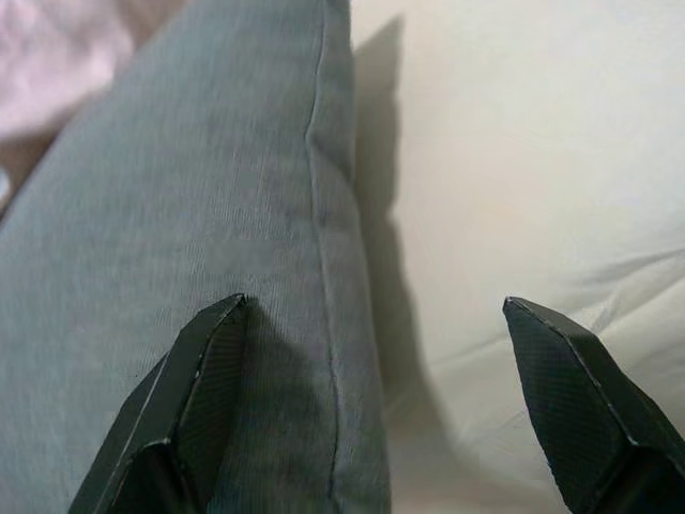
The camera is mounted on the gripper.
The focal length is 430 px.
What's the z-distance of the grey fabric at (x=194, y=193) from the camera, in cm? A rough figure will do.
13 cm or so.
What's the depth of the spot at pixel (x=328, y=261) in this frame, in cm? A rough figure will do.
About 13 cm from the camera.
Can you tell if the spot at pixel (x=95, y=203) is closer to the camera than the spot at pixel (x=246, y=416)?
Nope.
